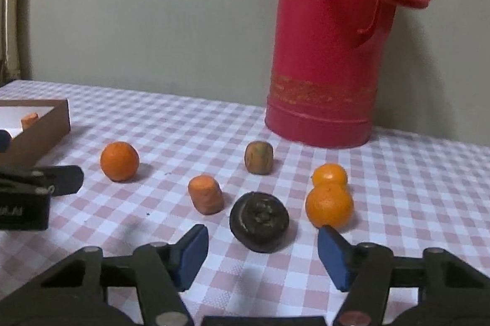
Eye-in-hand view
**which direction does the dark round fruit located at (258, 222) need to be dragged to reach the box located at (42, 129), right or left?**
left

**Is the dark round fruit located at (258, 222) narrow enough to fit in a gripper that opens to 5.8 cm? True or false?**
True

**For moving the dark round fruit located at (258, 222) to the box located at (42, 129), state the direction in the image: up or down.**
up

